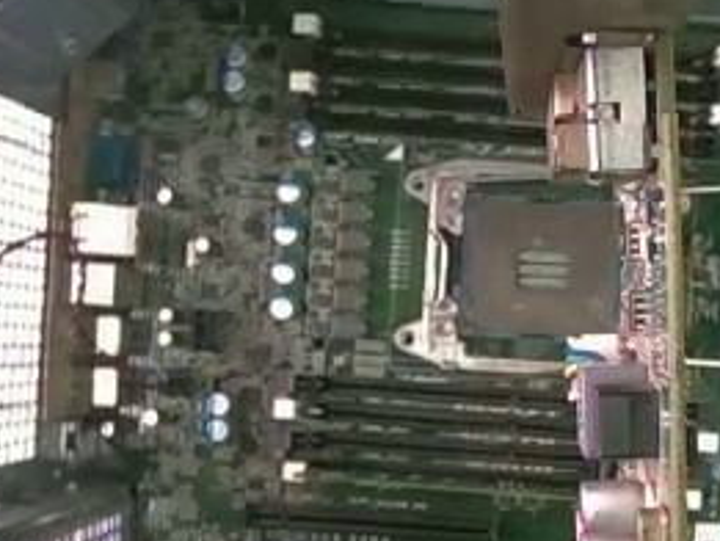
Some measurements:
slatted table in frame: False.
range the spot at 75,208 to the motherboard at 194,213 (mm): 43
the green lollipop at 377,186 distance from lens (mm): No green lollipop visible.
